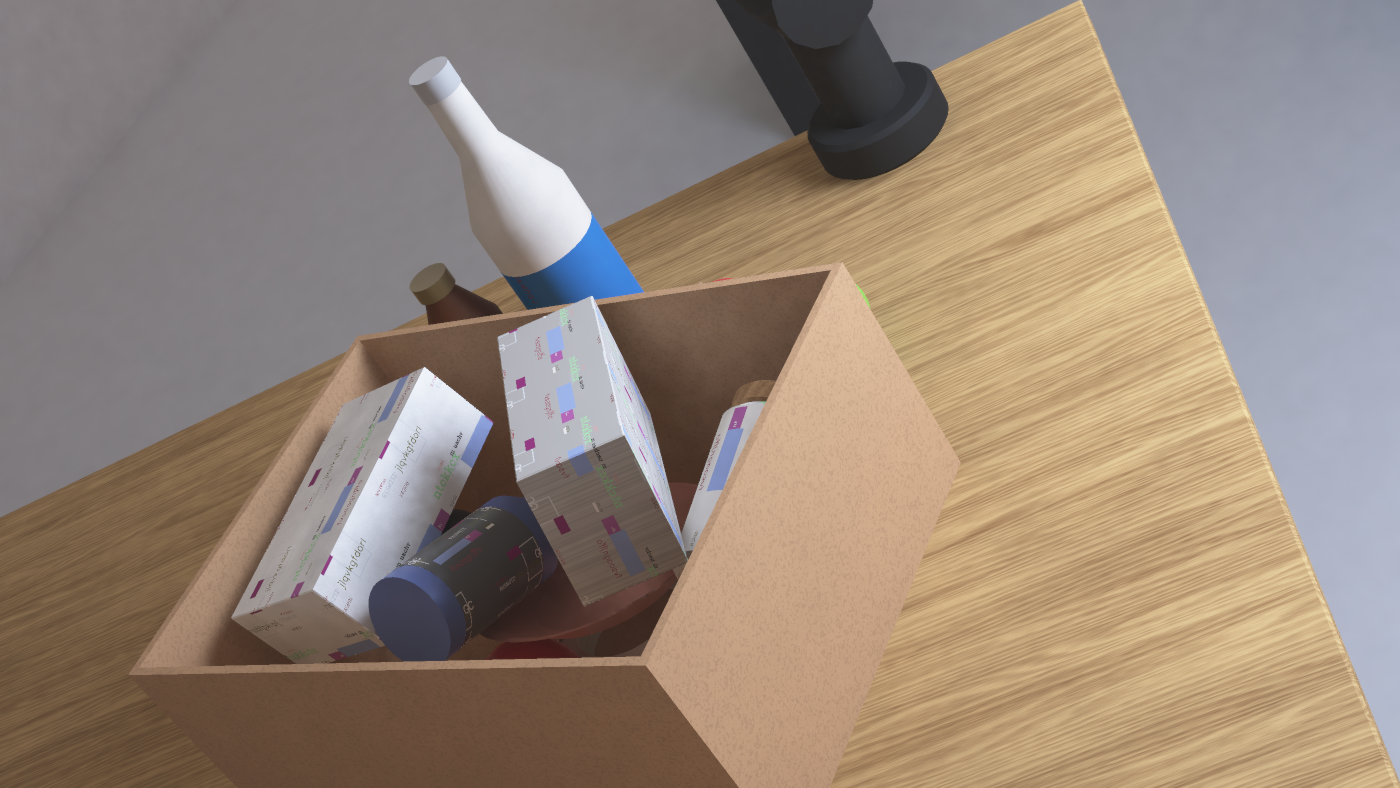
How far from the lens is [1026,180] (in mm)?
1515

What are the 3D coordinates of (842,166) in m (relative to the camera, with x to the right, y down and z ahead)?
(0.110, -0.175, 1.623)

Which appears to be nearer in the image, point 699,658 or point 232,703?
point 699,658

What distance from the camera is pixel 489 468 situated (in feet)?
4.960

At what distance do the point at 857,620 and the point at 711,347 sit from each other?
21.2 cm

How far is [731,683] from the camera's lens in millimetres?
1103

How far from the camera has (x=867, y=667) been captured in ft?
3.971

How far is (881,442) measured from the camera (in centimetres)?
124.5

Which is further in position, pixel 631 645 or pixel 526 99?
pixel 526 99

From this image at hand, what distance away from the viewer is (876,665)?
3.998 feet

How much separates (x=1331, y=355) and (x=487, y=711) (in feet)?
4.977

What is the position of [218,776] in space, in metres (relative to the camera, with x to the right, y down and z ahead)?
(-0.335, 0.266, 1.465)

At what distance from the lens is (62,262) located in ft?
15.002

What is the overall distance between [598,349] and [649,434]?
0.073 meters

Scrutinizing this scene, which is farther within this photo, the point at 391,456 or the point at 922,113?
the point at 922,113

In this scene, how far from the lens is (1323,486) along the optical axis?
225.1 cm

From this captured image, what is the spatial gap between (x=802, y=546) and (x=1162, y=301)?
0.325 meters

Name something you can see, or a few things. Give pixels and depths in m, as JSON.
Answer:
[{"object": "box", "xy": [588, 453], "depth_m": 1.148}]
